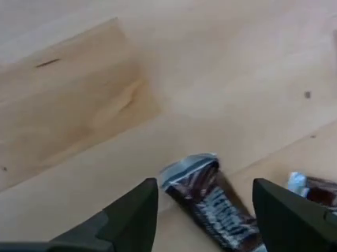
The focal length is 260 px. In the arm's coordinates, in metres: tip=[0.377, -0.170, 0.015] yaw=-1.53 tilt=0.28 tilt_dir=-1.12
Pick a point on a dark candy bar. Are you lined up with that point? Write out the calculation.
Dark candy bar: at (216, 213)
Spot straight below the gripper: (199, 180)
Offset right in the image ≈ 0.008 m
Offset up in the image ≈ -0.017 m
Image right, in the arm's axes = (cos(yaw), sin(yaw)) = (cos(-1.53), sin(-1.53)) = (0.041, -0.999)
Image up, in the arm's axes = (-sin(yaw), cos(yaw)) = (0.999, 0.041)
Move = offset right · image right + offset up · image up = 0.008 · (0.041, -0.999) + (-0.017) · (0.999, 0.041) = (-0.017, -0.009) m
New position = tip + move = (0.377, -0.170) + (-0.017, -0.009) = (0.360, -0.179) m
Length of the move = √((-0.017)² + (-0.009)²) = 0.019 m
Lined up (within 0.02 m)? 0.019 < 0.02, so yes
